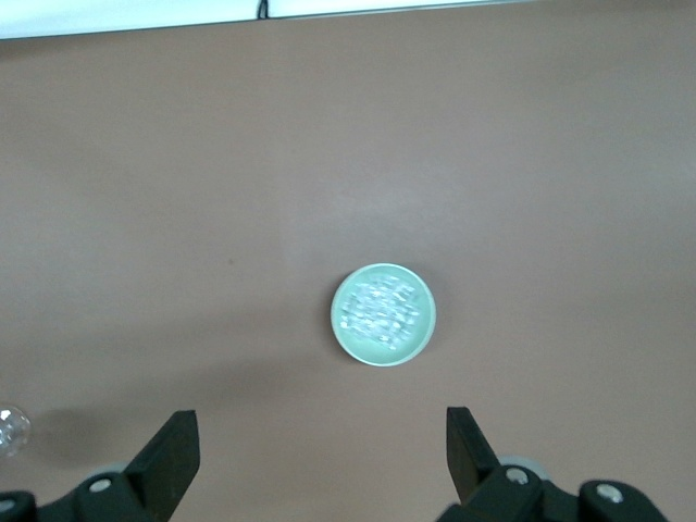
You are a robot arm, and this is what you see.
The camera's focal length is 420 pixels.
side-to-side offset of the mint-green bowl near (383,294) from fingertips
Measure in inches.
2.3 inches right.
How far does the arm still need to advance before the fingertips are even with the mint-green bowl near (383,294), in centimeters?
Approx. 41.1 centimeters.
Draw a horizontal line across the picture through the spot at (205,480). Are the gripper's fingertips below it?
No.
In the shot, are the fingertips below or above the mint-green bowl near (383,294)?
Below.
